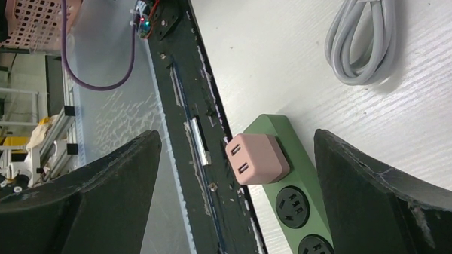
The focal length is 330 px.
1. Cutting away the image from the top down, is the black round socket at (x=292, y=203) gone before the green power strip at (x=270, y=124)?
no
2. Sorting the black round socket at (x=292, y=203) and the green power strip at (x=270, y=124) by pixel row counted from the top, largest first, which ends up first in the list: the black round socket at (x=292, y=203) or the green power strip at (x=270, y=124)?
the black round socket
